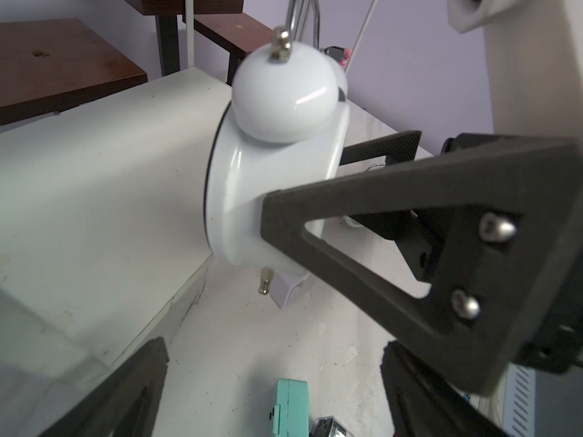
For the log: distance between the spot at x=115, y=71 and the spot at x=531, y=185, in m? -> 0.370 m or so.
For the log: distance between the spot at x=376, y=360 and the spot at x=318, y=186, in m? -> 0.343 m or so.
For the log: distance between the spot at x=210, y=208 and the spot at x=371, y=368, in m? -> 0.335 m or so.
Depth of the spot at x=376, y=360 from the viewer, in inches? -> The camera is 13.3 in from the spot at x=376, y=360.
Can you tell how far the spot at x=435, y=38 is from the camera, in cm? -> Close to 64.5 cm.
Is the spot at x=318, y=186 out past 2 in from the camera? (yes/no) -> yes
